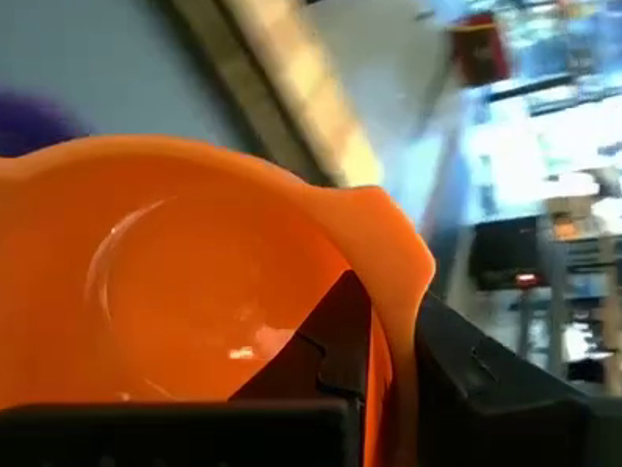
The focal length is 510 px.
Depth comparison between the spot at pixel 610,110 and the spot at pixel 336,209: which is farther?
The spot at pixel 610,110.
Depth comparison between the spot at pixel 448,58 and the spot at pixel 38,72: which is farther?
The spot at pixel 448,58.
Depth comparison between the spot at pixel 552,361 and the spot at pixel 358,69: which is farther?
The spot at pixel 552,361.
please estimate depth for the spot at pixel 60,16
1.0 feet.
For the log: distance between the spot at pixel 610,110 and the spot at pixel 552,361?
6.5 feet.
